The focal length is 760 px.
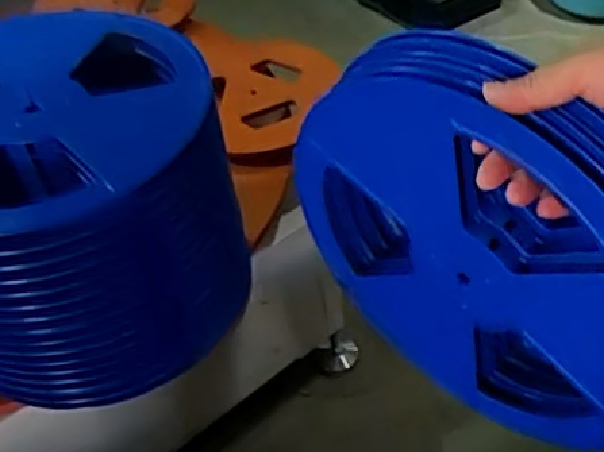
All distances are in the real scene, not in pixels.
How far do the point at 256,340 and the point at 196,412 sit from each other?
140mm

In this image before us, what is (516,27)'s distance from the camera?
89.00 inches

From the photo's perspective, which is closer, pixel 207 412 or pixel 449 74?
pixel 449 74

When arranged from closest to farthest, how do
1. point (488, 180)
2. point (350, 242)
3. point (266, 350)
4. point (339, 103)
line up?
point (488, 180) → point (339, 103) → point (350, 242) → point (266, 350)

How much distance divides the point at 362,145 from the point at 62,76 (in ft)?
1.223

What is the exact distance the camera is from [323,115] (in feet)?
1.781

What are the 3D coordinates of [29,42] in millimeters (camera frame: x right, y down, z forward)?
(-278, -189, 823)

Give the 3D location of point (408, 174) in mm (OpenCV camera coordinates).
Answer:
(75, -36, 531)

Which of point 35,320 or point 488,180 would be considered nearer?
point 488,180

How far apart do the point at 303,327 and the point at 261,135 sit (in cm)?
34.0

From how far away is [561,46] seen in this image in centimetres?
217.6

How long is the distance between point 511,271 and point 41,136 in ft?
1.459

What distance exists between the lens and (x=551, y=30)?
218.1cm

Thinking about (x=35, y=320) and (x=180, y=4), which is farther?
(x=180, y=4)

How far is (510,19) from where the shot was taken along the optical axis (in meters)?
2.280

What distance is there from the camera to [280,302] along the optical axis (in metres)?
1.189

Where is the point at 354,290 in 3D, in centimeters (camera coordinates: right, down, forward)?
(4.7, 5.7, 67.2)

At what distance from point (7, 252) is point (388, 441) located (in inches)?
33.73

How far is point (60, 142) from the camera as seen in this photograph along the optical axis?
2.361 ft

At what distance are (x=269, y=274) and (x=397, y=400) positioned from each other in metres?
0.391

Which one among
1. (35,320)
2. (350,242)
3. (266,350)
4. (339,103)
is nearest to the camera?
(339,103)

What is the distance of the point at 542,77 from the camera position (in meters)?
0.393

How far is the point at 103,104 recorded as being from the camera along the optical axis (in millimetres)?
743
